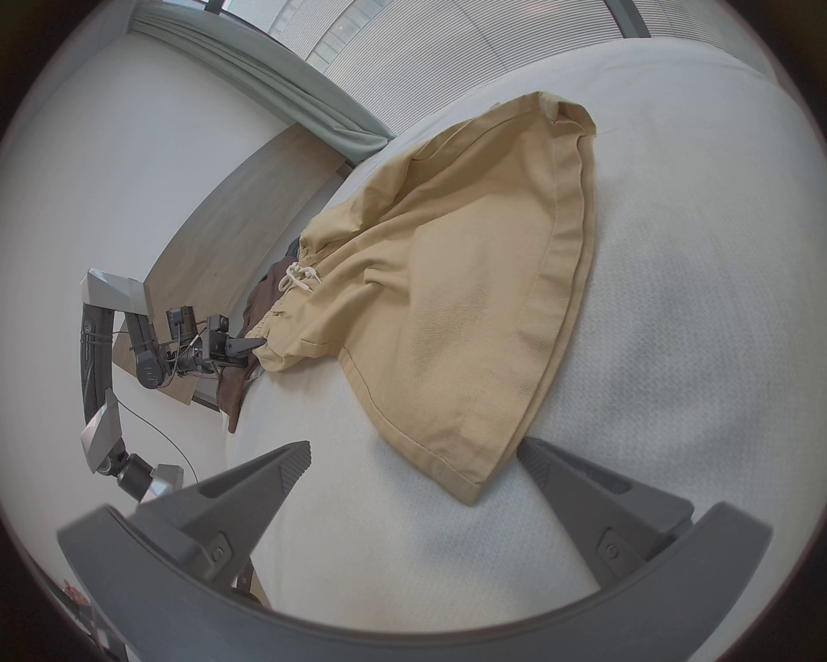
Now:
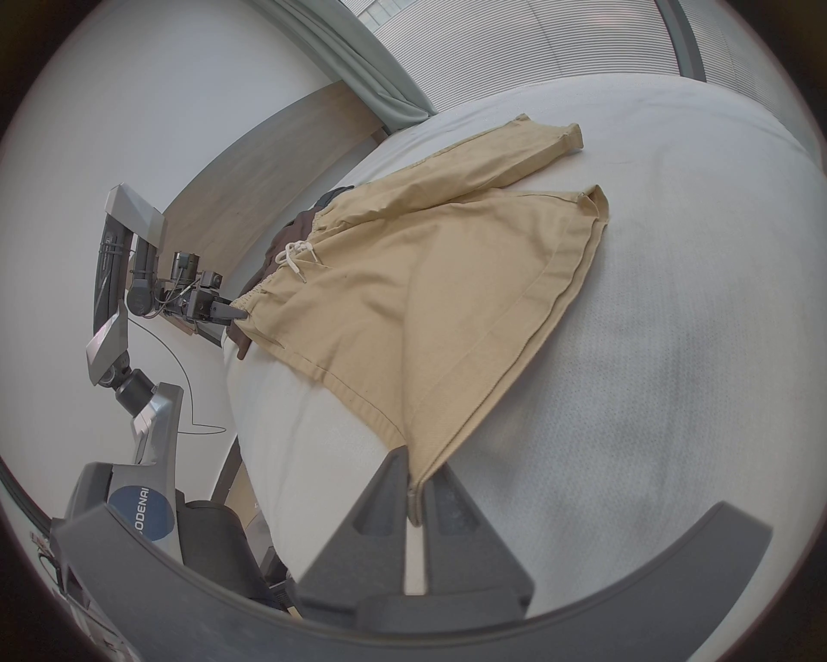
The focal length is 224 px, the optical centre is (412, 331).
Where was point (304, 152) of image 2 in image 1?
[272, 200]
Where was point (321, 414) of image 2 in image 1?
[299, 518]
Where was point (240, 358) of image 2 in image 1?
[232, 431]
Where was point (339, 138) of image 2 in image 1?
[304, 180]
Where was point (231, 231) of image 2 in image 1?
[212, 292]
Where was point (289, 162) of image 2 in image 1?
[259, 213]
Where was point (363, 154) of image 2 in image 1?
[331, 192]
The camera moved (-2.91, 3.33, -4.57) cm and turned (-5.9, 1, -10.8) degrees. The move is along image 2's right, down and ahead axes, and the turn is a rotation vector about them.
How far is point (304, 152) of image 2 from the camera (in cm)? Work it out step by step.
Same point in image 1: (272, 200)
Lens distortion: too large to triangulate
Depth by eye ≈ 82.1 cm
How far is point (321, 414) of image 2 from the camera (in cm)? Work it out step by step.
Same point in image 1: (299, 518)
Lens distortion: too large to triangulate
Depth by eye ≈ 17.9 cm
